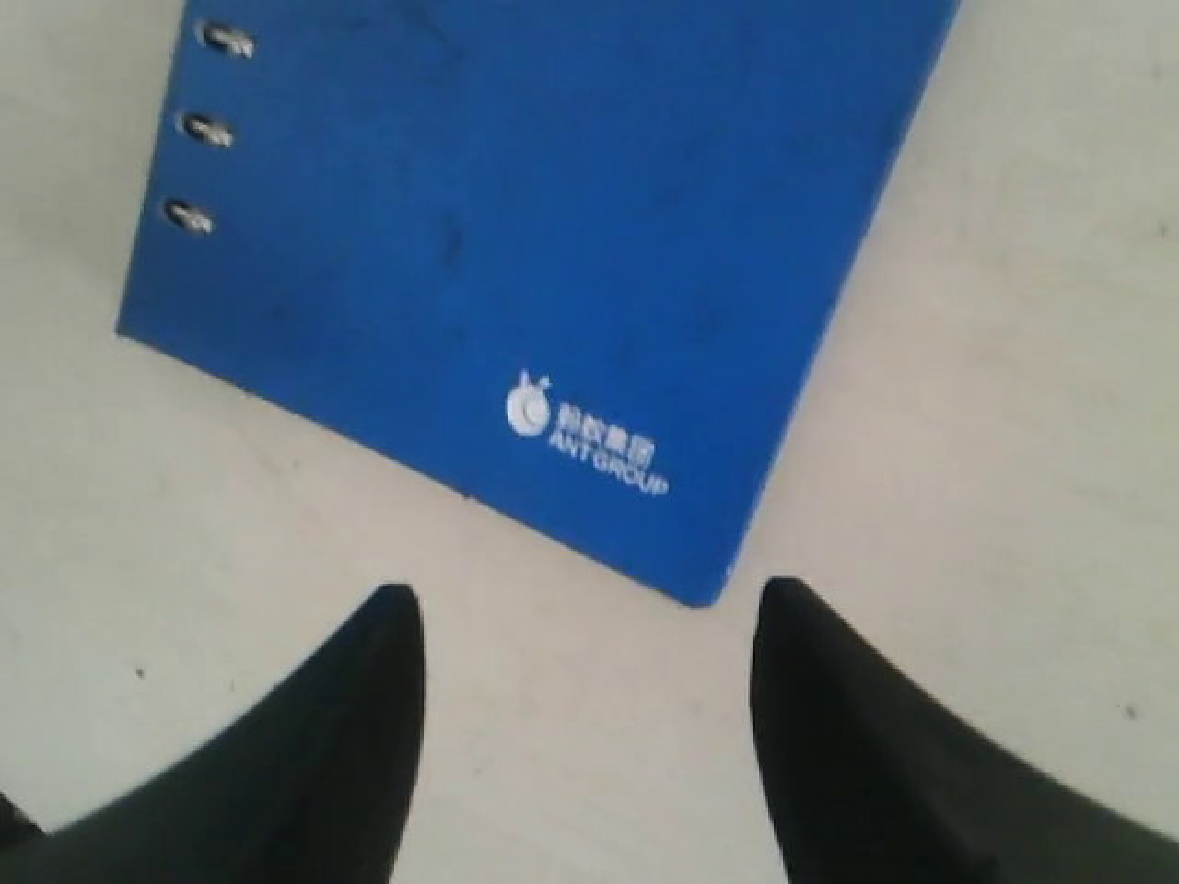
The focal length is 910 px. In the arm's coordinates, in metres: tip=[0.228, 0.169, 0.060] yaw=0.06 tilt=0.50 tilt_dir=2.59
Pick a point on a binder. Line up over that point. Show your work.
Binder: pixel (533, 223)
Going straight down, the gripper lands at: (706, 550)
Gap right in the picture ≈ -0.036 m
Gap up in the picture ≈ 0.062 m
Picture right, in the arm's axes = (cos(yaw), sin(yaw)) = (cos(0.06), sin(0.06)) = (0.998, 0.060)
Picture up, in the arm's axes = (-sin(yaw), cos(yaw)) = (-0.060, 0.998)
Move = gap right × picture right + gap up × picture up = -0.036 × (0.998, 0.060) + 0.062 × (-0.060, 0.998) = (-0.040, 0.060) m
New position = tip + move = (0.228, 0.169) + (-0.040, 0.060) = (0.188, 0.229) m
Distance to move = √((-0.040)² + 0.060²) = 0.072 m
Lined up before the move (within 0.02 m)? 0.072 ≥ 0.02, so no
